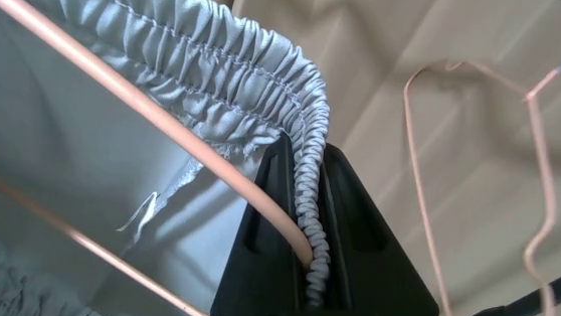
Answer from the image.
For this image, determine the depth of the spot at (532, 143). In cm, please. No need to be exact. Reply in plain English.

It's roughly 46 cm from the lens.

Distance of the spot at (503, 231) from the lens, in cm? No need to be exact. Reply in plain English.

The spot at (503, 231) sits about 54 cm away.

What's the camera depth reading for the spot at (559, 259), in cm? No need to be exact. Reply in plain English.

Maybe 51 cm.

